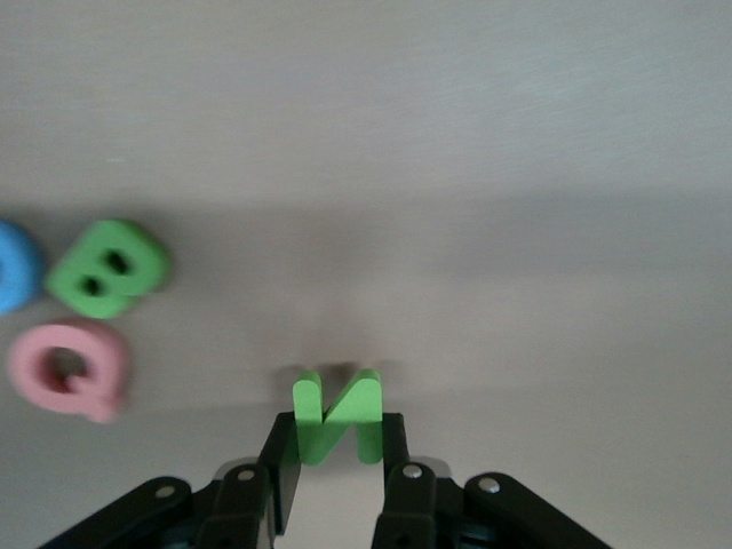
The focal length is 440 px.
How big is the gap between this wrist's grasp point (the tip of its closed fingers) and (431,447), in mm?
38

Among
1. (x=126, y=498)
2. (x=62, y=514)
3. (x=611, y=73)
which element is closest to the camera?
(x=126, y=498)

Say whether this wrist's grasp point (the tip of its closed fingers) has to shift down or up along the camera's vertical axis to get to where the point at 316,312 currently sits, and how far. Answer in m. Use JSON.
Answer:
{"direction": "up", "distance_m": 0.047}

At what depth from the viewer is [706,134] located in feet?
0.507

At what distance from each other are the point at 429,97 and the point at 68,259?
0.128 m

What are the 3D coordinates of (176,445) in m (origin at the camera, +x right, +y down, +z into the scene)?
(-0.073, 0.064, 0.166)

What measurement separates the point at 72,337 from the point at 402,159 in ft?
0.411

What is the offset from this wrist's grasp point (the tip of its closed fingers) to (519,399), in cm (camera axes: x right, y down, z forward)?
(7.0, -1.1, 0.9)

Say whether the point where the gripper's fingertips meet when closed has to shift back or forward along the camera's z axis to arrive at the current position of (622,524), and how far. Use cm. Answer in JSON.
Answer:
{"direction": "forward", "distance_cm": 2.7}

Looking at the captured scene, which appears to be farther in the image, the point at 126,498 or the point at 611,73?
the point at 611,73

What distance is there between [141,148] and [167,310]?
5.5 cm

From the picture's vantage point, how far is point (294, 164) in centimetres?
14.7

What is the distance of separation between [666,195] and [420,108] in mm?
95

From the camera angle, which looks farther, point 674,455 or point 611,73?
point 674,455

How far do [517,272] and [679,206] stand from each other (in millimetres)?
64

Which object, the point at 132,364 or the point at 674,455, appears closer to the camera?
the point at 132,364

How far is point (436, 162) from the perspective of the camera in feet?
0.492

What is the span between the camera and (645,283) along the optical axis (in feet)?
0.544

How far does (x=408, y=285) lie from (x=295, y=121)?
0.221 feet

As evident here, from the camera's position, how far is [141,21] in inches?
5.25

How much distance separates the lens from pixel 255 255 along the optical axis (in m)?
0.152

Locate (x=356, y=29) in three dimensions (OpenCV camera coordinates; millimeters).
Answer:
(-4, -78, 139)

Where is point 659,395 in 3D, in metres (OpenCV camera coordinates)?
(0.118, 0.048, 0.178)

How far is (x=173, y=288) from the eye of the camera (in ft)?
0.502

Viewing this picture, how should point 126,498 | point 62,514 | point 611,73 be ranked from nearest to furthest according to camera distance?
1. point 126,498
2. point 611,73
3. point 62,514

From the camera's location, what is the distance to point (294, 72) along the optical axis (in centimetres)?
14.0

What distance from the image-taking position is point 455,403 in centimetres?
17.1
